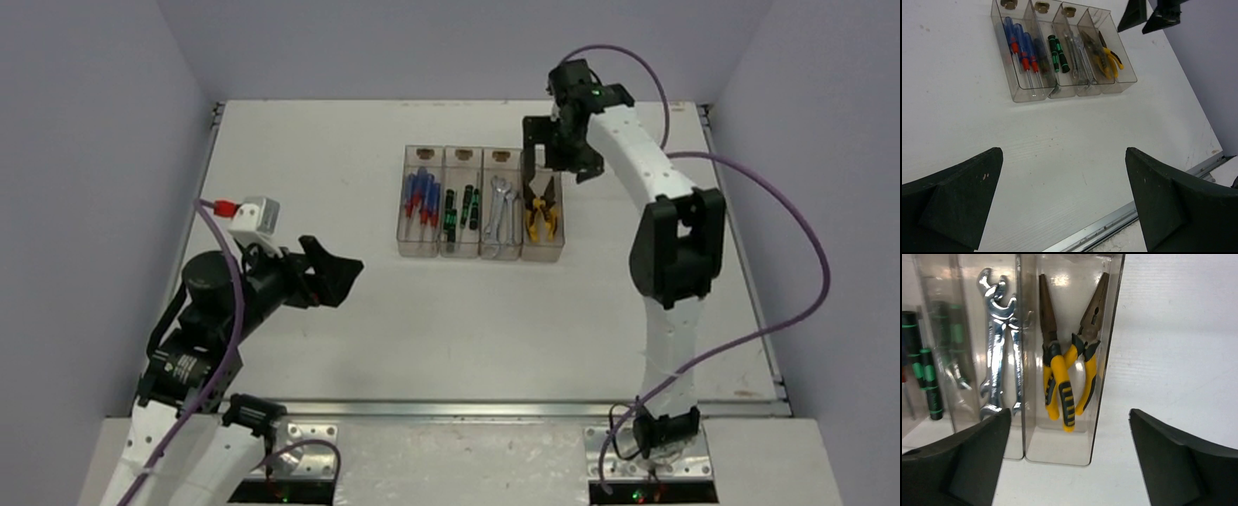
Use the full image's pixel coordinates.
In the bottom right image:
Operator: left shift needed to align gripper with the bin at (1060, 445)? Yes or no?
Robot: yes
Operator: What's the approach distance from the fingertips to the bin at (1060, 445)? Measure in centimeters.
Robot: 5.0 cm
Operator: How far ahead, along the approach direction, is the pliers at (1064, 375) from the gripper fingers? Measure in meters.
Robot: 0.069 m
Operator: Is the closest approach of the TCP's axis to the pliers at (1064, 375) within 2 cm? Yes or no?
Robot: no
